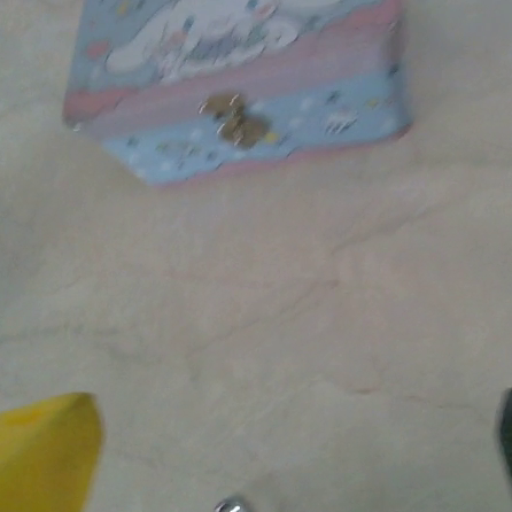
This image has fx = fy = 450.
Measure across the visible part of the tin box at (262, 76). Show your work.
Real size ~ 17.4 cm
Opposite edges: (69, 76), (404, 76)
Size in the image = 404 - 69 = 335 px
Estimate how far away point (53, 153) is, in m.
0.338
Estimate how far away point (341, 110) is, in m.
0.221
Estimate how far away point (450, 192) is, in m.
0.229
